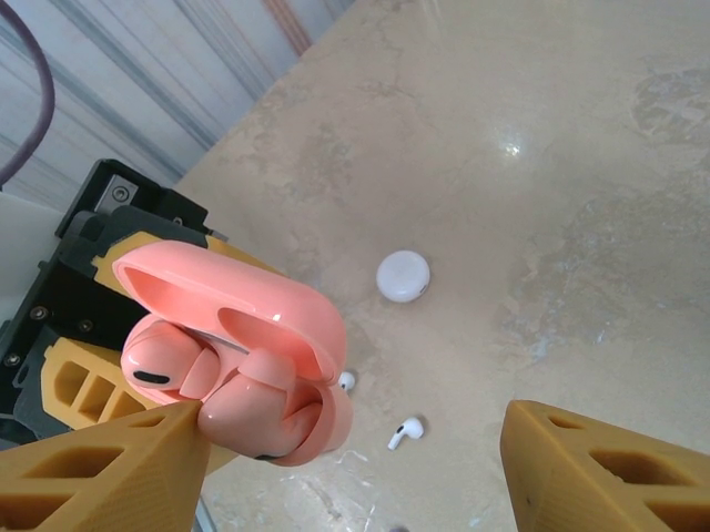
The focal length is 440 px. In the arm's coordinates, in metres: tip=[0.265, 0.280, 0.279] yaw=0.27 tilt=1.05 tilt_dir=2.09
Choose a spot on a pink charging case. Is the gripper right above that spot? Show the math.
Pink charging case: at (235, 337)
Spot straight below the gripper: (509, 490)
Error right in the picture ≈ -0.022 m
Error up in the picture ≈ 0.017 m
Picture right, in the arm's axes = (cos(yaw), sin(yaw)) = (cos(0.27), sin(0.27)) = (0.964, 0.267)
Picture up, in the arm's axes = (-sin(yaw), cos(yaw)) = (-0.267, 0.964)
Move = error right × picture right + error up × picture up = -0.022 × (0.964, 0.267) + 0.017 × (-0.267, 0.964) = (-0.026, 0.011) m
New position = tip + move = (0.265, 0.280) + (-0.026, 0.011) = (0.239, 0.291) m
Distance to move = √((-0.026)² + 0.011²) = 0.028 m
Lined up (within 0.02 m)? 0.028 ≥ 0.02, so no
